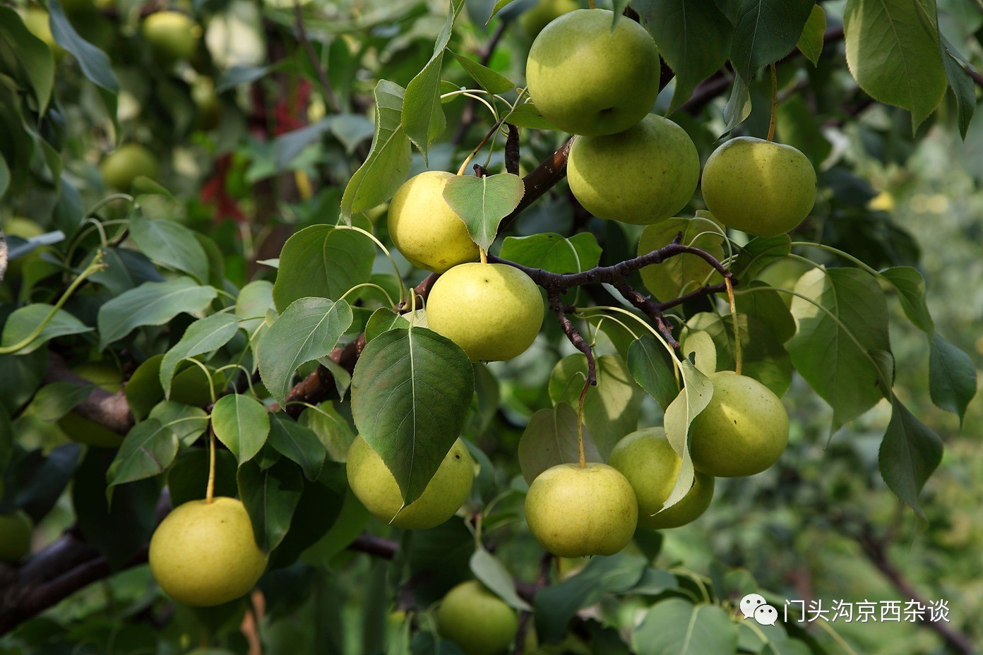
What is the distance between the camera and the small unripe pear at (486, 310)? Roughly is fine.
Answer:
587mm from the camera.
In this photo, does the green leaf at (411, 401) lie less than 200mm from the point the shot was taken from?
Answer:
No.
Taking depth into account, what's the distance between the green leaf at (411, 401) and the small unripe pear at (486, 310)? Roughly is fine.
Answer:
I'd say 57mm.
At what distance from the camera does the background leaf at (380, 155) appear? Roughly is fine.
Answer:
I'd estimate 632mm.
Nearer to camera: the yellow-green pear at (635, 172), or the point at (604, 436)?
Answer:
Pretty sure it's the yellow-green pear at (635, 172).
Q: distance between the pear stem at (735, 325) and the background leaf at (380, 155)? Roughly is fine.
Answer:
My estimate is 204mm.
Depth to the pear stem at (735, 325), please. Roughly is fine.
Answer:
648mm.
